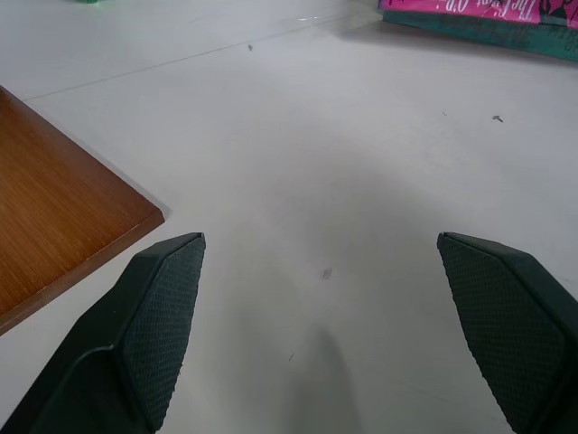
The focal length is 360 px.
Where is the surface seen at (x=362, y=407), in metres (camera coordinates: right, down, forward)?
(0.025, 0.065, 0.121)

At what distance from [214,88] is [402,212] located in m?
0.166

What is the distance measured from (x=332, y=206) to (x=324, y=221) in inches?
0.46

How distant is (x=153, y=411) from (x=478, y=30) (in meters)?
0.392

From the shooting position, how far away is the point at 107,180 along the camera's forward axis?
181mm

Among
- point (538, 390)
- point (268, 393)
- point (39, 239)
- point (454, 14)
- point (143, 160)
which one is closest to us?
point (538, 390)

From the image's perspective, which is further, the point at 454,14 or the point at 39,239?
the point at 454,14

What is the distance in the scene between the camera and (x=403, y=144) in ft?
0.746

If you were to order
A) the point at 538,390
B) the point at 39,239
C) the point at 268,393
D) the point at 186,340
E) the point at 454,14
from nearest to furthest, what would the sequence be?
the point at 538,390
the point at 186,340
the point at 268,393
the point at 39,239
the point at 454,14

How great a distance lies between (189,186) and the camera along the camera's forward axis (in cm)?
19.4

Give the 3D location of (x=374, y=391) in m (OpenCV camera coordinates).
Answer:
(0.030, 0.061, 0.124)

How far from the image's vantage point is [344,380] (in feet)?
0.420

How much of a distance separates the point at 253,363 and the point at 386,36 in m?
0.331

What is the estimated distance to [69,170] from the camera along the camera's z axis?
185 millimetres

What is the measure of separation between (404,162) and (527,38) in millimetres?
221

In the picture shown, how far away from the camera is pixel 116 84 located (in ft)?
0.850

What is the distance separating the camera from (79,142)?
8.40 inches

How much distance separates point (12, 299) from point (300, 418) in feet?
0.389

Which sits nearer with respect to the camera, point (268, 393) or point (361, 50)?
point (268, 393)

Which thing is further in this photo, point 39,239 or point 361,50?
point 361,50

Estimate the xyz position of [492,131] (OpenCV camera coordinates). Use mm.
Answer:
(140, -60, 243)

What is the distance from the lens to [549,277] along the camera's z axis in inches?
2.68

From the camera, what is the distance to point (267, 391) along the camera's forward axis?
4.89 inches
